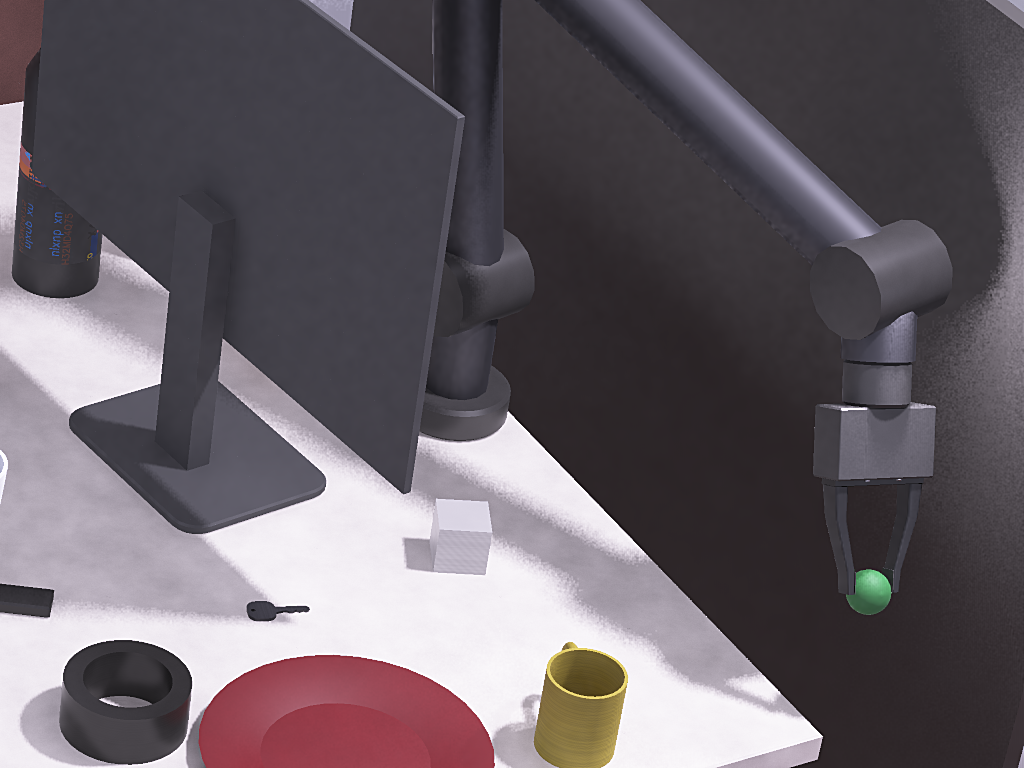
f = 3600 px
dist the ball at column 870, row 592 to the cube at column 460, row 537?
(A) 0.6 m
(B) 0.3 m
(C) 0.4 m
(C)
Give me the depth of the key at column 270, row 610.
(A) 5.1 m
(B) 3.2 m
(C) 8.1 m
(B)
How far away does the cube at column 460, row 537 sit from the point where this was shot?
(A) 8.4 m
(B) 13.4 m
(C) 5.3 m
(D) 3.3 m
(D)
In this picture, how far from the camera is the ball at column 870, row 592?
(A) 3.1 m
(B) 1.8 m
(A)
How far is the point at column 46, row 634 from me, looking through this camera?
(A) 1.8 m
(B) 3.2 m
(B)
